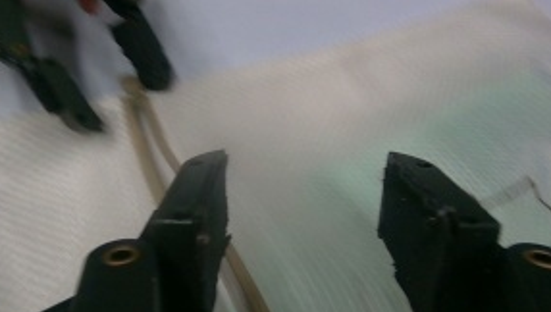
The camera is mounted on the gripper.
measured depth of pixel (299, 268) = 18.5 cm.
measured depth of pixel (355, 2) = 31.3 cm.
measured depth of the zipper track near (241, 305) = 17.2 cm.
measured depth of pixel (27, 291) = 16.2 cm.
measured depth of pixel (264, 51) = 26.9 cm.
measured depth of pixel (120, 226) = 17.7 cm.
